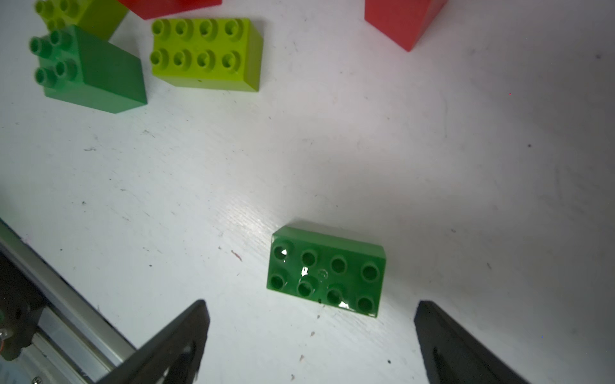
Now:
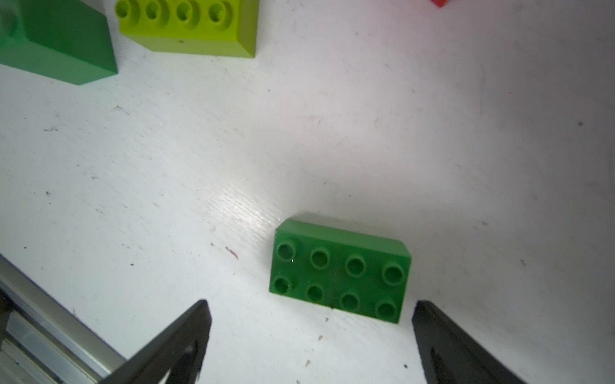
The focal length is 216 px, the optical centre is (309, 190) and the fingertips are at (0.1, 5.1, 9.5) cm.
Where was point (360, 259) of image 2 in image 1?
[342, 259]
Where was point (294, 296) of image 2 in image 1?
[287, 292]
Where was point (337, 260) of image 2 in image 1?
[323, 260]
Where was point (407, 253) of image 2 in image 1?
[382, 255]
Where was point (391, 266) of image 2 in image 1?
[368, 265]
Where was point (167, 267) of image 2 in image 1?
[180, 268]
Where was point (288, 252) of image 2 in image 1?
[282, 253]
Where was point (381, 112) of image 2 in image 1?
[363, 136]
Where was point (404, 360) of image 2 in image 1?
[387, 355]
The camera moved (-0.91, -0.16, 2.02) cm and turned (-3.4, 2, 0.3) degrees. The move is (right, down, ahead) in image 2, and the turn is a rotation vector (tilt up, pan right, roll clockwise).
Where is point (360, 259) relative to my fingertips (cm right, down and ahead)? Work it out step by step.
Match in image 1: (342, 259)
Lens distortion: small
Corrected for the turn = (342, 259) rotated by (3.4, -2, -0.3) degrees = (334, 245)
Disparity in x = 334 - 360 = -26 px
Pixels from centre = 334 - 309 = 25 px
Depth = (focal length * move right - pixels from centre * move ahead) / disparity = (216 * (-0.91) - 25 * 2.02) / (-26) = (-196.56 - 50.5) / (-26) = -247.06 / (-26) = 9.5 cm
Right of the camera: about 2.2 cm
Down from the camera: about 2.8 cm
Offset = (right, down, depth) - fingertips = (2.2, 2.8, 9.5) - (0.1, 5.1, 9.5) = (2.1, -2.3, 0.0) cm
Between the fingers? no
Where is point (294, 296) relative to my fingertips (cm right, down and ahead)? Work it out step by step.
Match in image 1: (287, 292)
Lens distortion: small
Corrected for the turn = (287, 292) rotated by (3.4, -2, -0.3) degrees = (281, 277)
Disparity in y = 277 - 296 = -19 px
Pixels from centre = 277 - 190 = 87 px
Depth = (focal length * move down - pixels from centre * move ahead) / disparity = (216 * (-0.16) - 87 * 2.02) / (-19) = (-34.56 - 175.74) / (-19) = -210.3 / (-19) = 11.1 cm
Right of the camera: about -0.8 cm
Down from the camera: about 5.1 cm
Offset = (right, down, depth) - fingertips = (-0.8, 5.1, 11.1) - (0.1, 5.1, 9.5) = (-0.9, 0.0, 1.6) cm
Between the fingers? maybe
